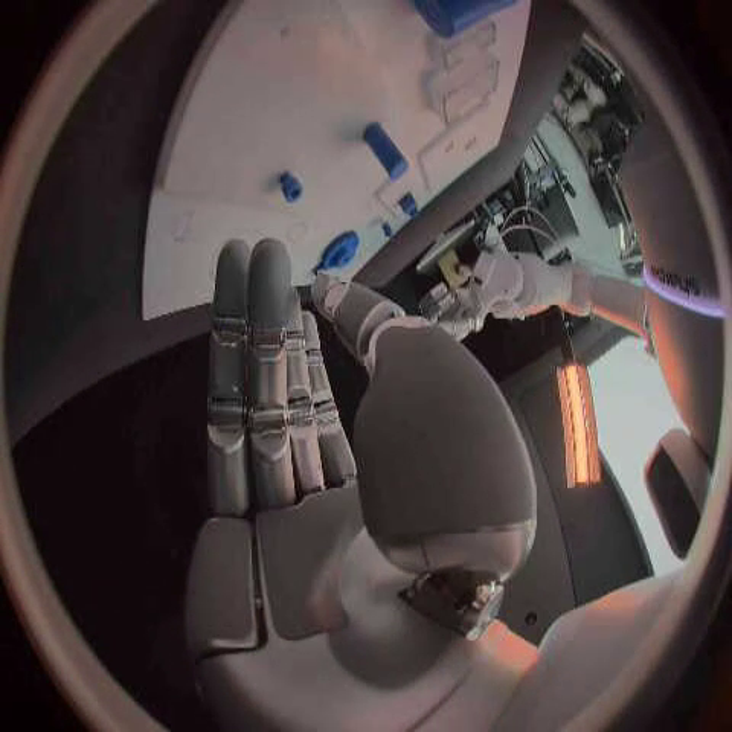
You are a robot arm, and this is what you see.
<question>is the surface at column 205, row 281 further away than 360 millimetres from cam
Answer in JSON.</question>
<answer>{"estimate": false}</answer>
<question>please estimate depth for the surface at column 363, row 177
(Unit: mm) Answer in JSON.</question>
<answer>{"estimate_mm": 177}</answer>
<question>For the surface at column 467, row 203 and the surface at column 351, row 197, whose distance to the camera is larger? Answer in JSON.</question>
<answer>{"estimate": "surface at column 467, row 203"}</answer>
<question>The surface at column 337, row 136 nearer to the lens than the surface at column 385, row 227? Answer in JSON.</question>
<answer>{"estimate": true}</answer>
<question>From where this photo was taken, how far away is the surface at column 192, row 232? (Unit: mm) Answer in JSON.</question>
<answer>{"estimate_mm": 106}</answer>
